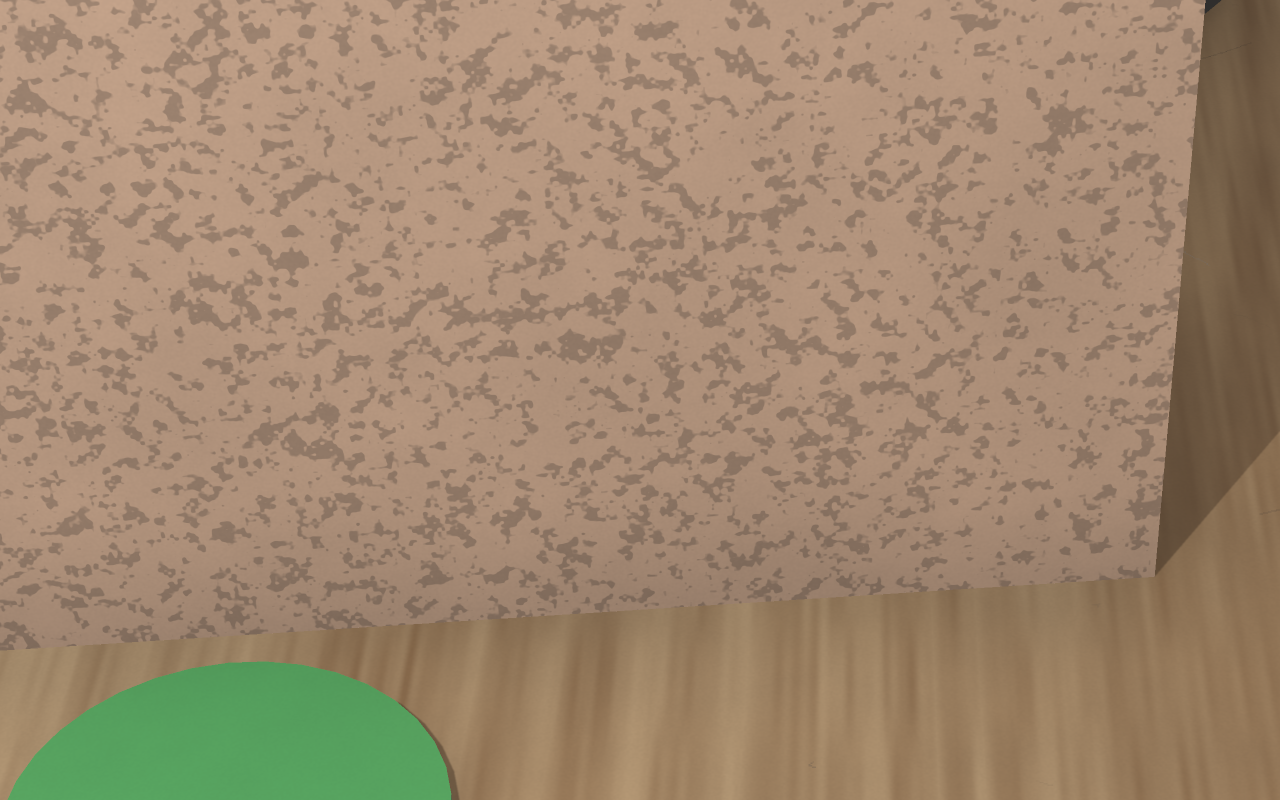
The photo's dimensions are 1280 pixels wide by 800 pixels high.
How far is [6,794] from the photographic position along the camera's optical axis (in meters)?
0.622

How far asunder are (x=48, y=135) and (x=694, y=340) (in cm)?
13.7

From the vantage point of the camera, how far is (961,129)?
58.9 cm

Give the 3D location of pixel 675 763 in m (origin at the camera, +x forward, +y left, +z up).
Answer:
(0.622, -0.007, -0.076)

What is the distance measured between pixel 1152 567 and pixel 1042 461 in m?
0.041

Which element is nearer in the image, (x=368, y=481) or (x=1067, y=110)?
(x=1067, y=110)

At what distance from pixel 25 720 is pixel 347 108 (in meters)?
0.159

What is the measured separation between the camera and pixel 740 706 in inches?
25.00

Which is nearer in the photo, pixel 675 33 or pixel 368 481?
pixel 675 33

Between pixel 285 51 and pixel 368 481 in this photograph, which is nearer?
pixel 285 51

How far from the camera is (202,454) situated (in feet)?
2.060

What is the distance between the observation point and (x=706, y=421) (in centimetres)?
63.0

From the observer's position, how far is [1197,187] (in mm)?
785

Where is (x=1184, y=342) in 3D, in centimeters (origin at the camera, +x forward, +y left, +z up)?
(73.1, -13.4, 1.4)

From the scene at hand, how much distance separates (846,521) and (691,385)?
0.051 metres

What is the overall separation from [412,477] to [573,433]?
0.118ft

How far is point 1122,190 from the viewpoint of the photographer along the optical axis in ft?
1.966

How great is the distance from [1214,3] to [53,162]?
1.287 ft

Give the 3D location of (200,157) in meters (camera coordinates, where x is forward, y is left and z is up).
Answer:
(0.583, 0.086, 0.047)

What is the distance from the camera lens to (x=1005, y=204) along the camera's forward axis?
600 mm

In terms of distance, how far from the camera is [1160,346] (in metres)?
0.624
